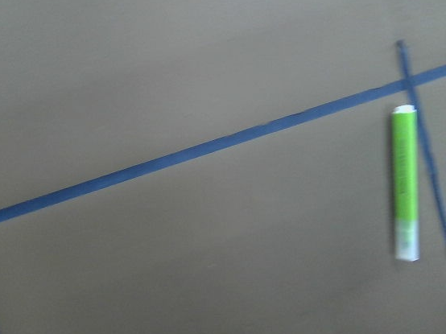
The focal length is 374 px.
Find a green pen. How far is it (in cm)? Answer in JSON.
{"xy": [404, 183], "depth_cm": 33.2}
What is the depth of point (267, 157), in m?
0.33
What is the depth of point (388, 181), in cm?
33.6
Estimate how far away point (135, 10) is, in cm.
31.3
